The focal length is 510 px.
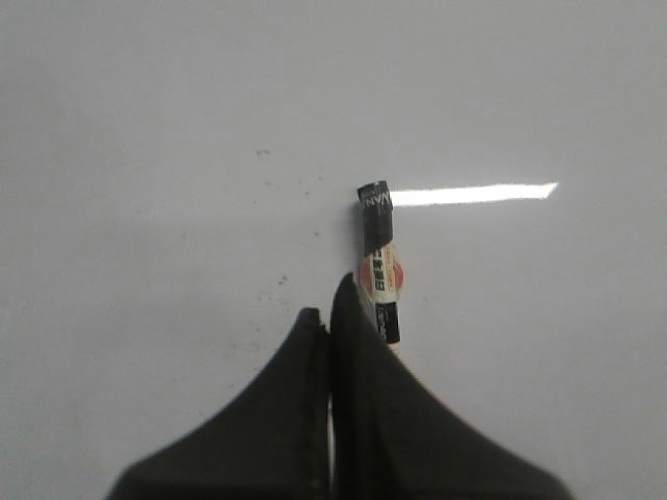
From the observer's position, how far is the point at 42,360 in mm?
370

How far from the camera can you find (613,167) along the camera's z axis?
1.157 feet

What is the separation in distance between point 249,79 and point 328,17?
70mm

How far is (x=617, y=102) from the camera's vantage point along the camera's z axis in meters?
0.351

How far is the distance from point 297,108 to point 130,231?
0.147 metres

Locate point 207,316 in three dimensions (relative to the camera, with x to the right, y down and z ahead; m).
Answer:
(-0.090, 0.064, 0.365)

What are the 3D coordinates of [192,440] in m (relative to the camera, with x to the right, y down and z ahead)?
(-0.018, 0.027, 0.066)

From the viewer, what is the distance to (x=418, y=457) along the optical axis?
64 millimetres

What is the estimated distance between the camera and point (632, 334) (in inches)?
14.00

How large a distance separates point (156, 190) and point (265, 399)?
0.309 metres

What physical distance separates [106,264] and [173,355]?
0.081 metres

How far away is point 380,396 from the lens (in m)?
0.081

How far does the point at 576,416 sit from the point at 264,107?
0.307 m

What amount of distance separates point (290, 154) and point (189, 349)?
0.156 m

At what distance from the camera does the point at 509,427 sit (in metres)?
0.361

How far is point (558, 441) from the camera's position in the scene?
0.360m

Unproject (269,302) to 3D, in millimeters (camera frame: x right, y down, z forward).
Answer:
(-46, 54, 363)

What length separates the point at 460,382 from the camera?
0.362 m
